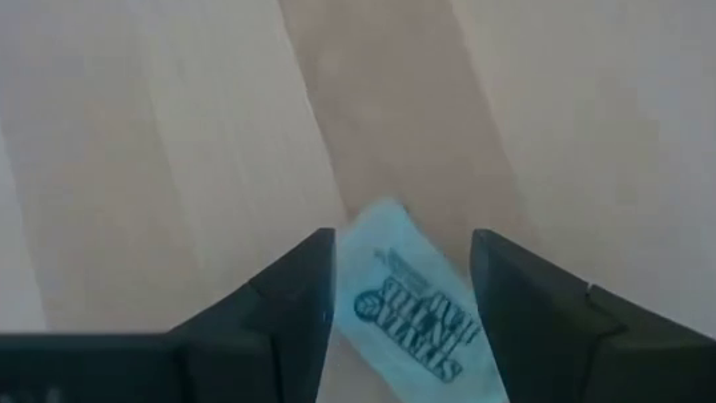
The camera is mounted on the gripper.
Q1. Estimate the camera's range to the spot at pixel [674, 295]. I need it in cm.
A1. I'd say 12cm.

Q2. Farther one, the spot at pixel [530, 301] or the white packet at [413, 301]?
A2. The more distant is the white packet at [413, 301].

